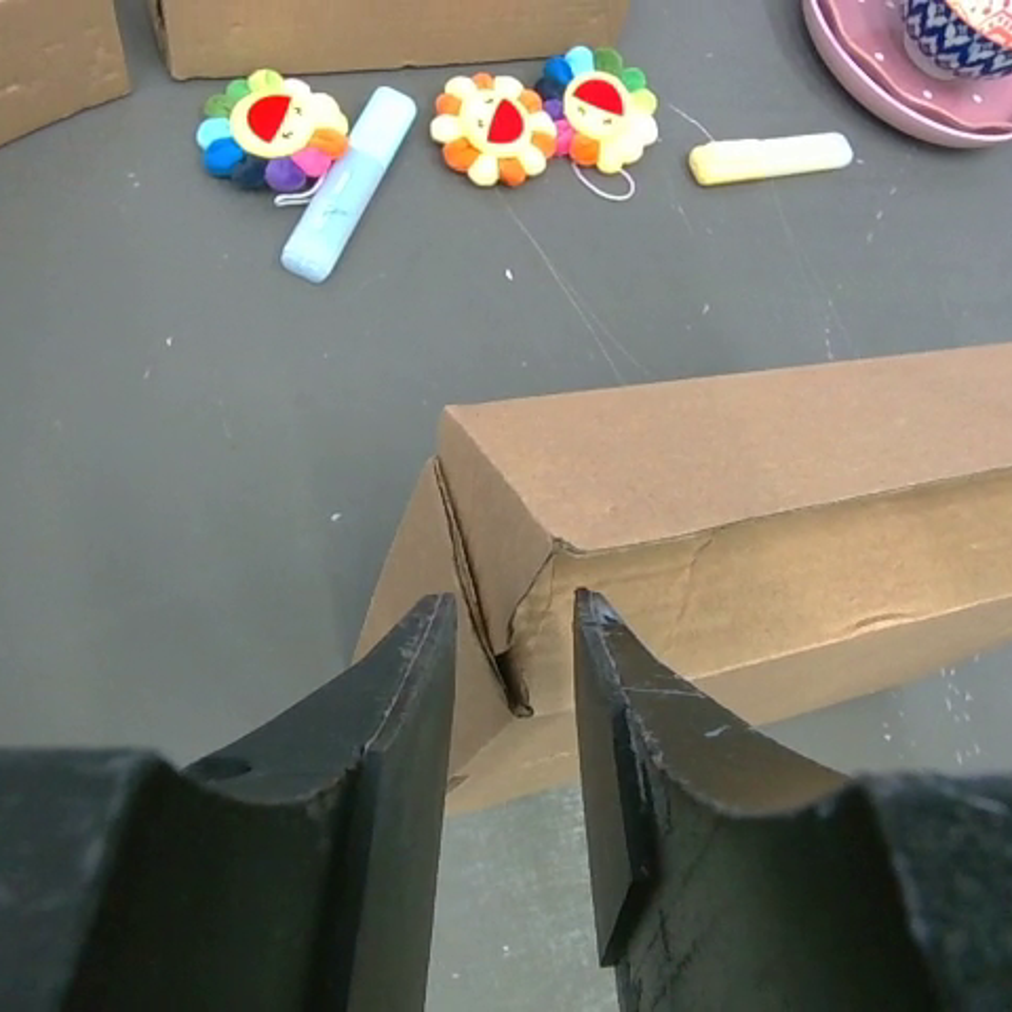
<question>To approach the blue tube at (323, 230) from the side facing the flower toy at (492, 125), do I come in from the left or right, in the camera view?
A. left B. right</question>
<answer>B. right</answer>
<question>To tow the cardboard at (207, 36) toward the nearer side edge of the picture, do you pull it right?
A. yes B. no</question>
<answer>B. no</answer>
